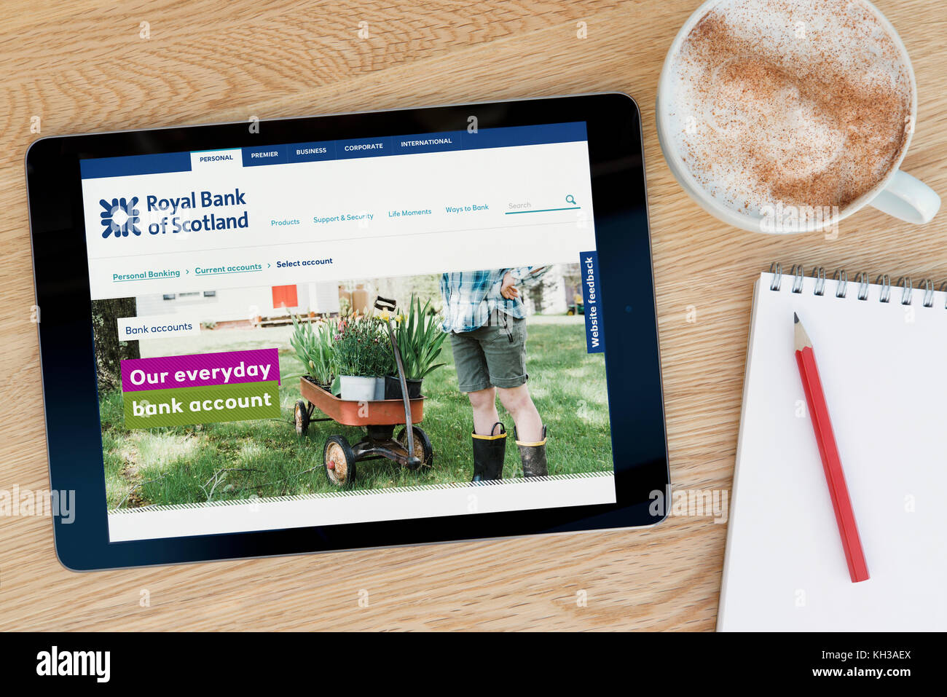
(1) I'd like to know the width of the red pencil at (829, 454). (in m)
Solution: 0.006 m
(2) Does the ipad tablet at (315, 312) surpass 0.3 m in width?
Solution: Nope
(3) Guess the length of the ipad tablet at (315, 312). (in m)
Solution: 0.240 m
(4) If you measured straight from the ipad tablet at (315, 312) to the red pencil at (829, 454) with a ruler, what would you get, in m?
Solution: 0.207 m
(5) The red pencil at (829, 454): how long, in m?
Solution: 0.107 m
